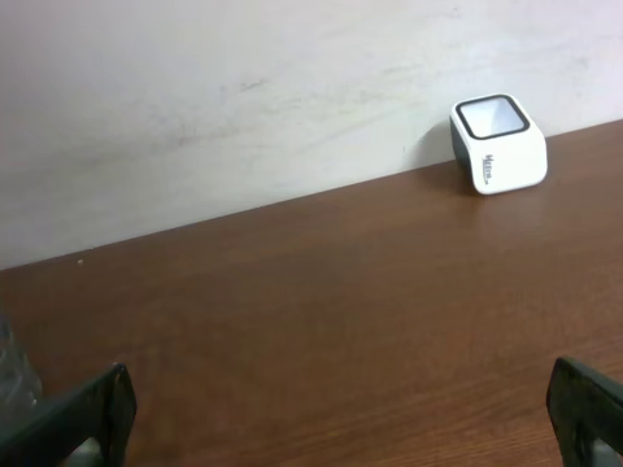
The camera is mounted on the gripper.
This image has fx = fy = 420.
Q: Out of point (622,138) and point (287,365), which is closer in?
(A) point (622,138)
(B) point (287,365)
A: (B) point (287,365)
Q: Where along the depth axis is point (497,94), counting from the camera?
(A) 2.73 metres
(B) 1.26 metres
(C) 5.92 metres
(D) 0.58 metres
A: (D) 0.58 metres
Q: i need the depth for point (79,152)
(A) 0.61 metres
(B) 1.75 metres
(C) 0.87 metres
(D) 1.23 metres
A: (A) 0.61 metres
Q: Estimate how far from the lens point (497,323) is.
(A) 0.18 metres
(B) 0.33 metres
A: (B) 0.33 metres
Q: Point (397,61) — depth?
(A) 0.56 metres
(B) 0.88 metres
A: (A) 0.56 metres
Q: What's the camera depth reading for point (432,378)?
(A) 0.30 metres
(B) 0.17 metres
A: (A) 0.30 metres
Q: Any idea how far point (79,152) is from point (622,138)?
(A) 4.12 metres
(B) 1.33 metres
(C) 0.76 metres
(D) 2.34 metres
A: (C) 0.76 metres
